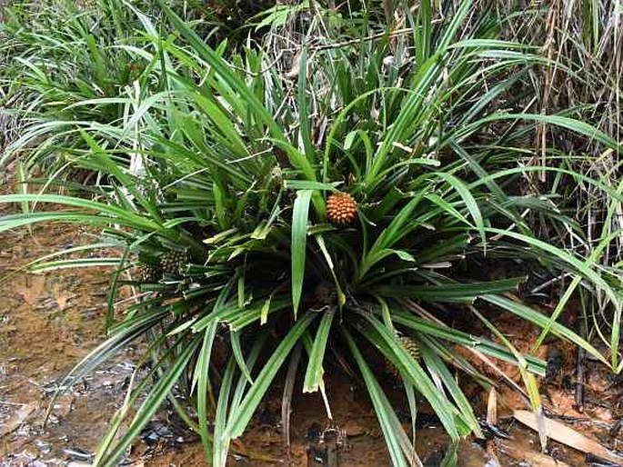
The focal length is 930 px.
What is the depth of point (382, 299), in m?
2.203
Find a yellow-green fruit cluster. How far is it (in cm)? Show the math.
Location: (409, 351)
Edge pixels: (390, 372), (414, 341)
Apparent size = √((414 − 390)² + (372 − 341)²) = 39 px
Physical size ≈ 9.1 cm
Depth = focal length × physical size ÷ apparent size = 930 × 9.1 ÷ 39 = 217.0 cm
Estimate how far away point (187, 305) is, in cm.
222.1
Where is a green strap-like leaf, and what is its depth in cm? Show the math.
Location: (299, 243)
Edge pixels: (295, 317), (302, 190)
Apparent size = √((302 − 295)² + (317 − 190)²) = 127 px
Physical size ≈ 27.2 cm
Depth = focal length × physical size ÷ apparent size = 930 × 27.2 ÷ 127 = 199.2 cm
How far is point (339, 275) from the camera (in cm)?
223.3
